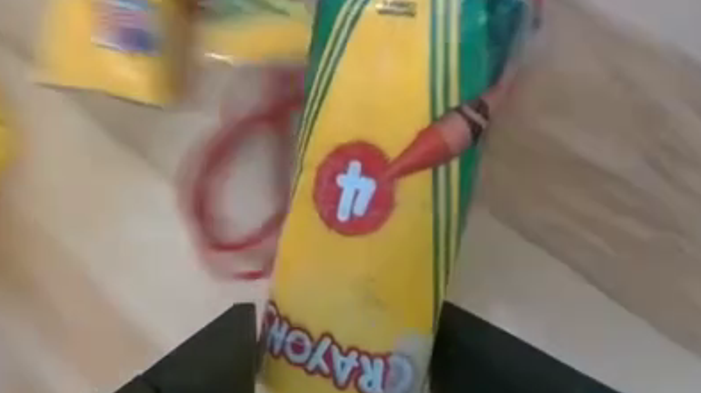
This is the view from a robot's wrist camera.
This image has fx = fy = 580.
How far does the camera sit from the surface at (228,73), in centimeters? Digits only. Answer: 15.1
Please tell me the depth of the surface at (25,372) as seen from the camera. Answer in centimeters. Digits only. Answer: 18.7
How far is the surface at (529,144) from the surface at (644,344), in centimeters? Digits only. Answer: 4.7
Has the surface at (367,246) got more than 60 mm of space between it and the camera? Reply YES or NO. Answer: YES
